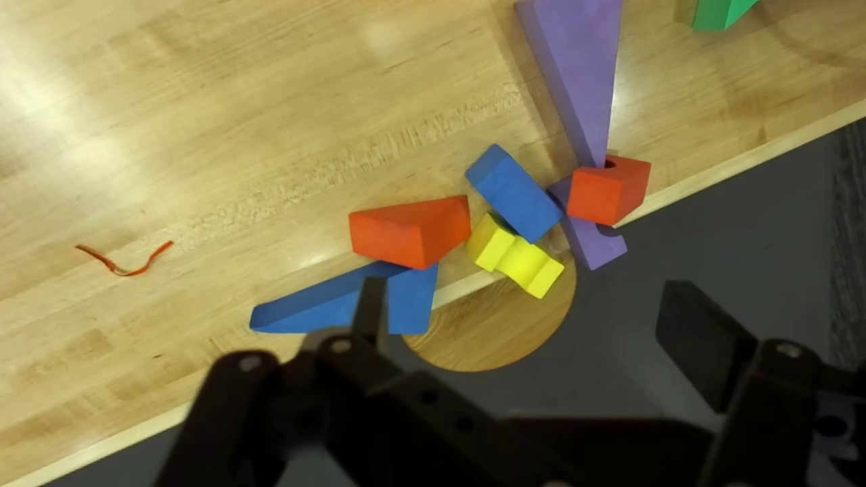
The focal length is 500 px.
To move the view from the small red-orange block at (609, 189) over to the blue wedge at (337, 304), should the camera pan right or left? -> Left
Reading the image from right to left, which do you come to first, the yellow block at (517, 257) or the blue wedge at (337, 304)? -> The yellow block
